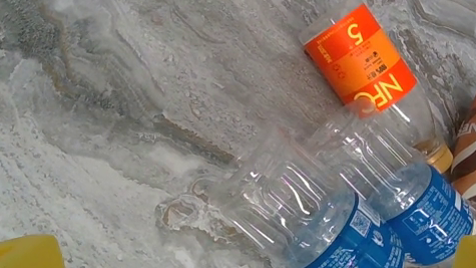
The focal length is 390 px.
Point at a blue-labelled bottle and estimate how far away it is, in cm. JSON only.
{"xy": [363, 150], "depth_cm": 26.5}
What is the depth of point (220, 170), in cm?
28.0
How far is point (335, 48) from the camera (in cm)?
29.8
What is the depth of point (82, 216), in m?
0.24
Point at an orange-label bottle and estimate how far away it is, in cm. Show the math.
Pixel: (357, 56)
Edge pixels: (334, 25), (390, 104)
Apparent size = sqrt((390 - 334)^2 + (104 - 25)^2) = 97 px
True size: about 7.3 cm
Distance from the camera = focal length * true size / apparent size = 390 * 7.3 / 97 = 29.4 cm
